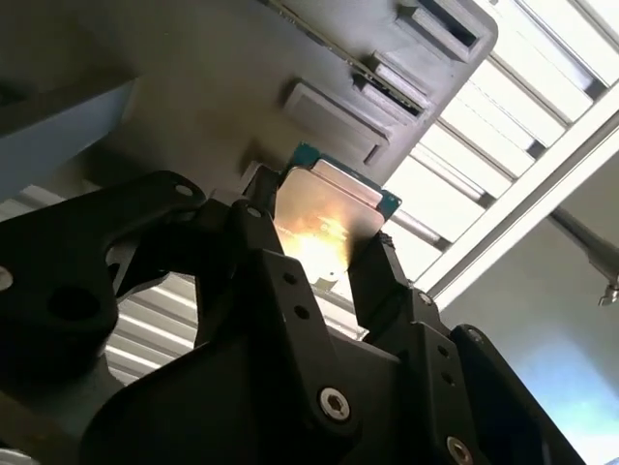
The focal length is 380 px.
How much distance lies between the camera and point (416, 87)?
19.8cm

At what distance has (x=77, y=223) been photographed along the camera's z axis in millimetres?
76

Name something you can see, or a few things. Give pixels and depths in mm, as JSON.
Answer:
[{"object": "cpu", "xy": [325, 217], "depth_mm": 142}, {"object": "grey fixture plate", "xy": [242, 87], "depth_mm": 198}]

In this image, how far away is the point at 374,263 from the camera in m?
0.14

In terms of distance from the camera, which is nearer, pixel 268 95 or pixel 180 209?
pixel 180 209

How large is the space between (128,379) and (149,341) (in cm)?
5.1

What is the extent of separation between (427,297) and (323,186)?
0.05 metres

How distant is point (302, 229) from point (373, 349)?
62mm

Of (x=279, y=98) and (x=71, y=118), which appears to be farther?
(x=279, y=98)

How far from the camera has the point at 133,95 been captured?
0.20 m

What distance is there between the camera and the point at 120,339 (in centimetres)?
30.1

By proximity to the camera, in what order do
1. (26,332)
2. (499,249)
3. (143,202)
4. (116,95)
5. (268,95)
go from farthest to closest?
1. (499,249)
2. (268,95)
3. (116,95)
4. (143,202)
5. (26,332)

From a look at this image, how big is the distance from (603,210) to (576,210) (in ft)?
0.09

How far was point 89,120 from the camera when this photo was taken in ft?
0.53

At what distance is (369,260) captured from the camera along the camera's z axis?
0.14 meters

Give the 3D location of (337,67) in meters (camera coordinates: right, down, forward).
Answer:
(0.014, -0.084, 0.194)

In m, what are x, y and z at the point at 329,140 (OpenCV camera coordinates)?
(0.011, -0.049, 0.206)

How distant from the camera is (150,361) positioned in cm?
31.5
